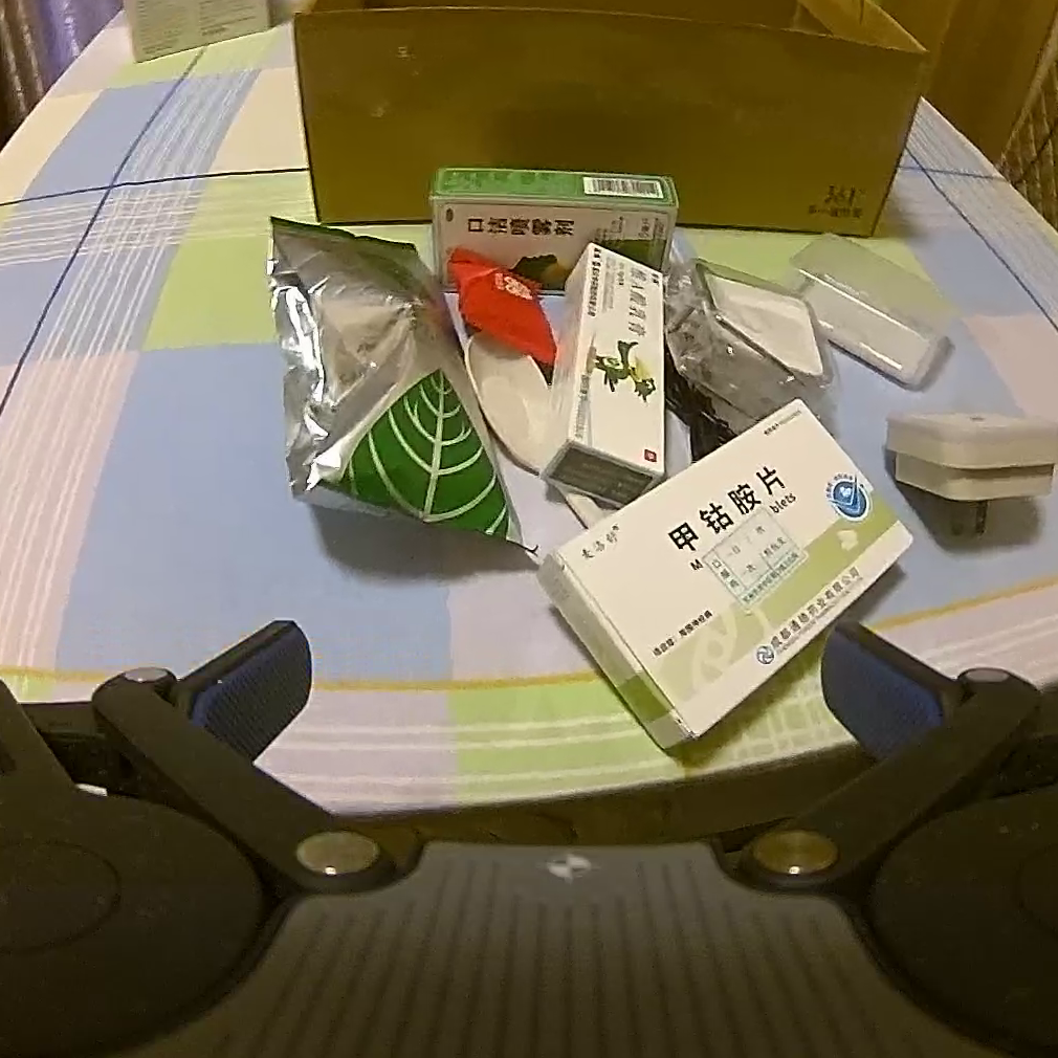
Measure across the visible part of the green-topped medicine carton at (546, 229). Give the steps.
Actual size: about 11.5 cm
Edge pixels: (430, 225), (671, 235)
Size in the image = sqrt((671 - 430)^2 + (235 - 225)^2) = 241 px
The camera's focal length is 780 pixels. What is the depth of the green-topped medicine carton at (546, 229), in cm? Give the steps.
Depth = focal length * actual size / size in the image = 780 * 11.5 / 241 = 37.2 cm
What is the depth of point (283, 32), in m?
0.614
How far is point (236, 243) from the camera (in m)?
0.402
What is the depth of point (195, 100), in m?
0.521
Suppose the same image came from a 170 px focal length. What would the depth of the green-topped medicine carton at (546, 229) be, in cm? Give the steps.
Depth = focal length * actual size / size in the image = 170 * 11.5 / 241 = 8.1 cm
